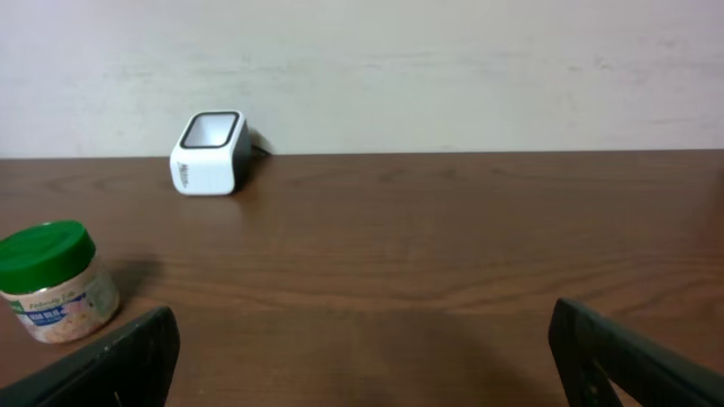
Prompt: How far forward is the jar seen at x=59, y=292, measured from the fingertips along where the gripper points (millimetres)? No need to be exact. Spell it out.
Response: one hundred fifty-one millimetres

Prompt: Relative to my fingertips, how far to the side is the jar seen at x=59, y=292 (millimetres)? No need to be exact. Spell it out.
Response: two hundred thirty millimetres to the left

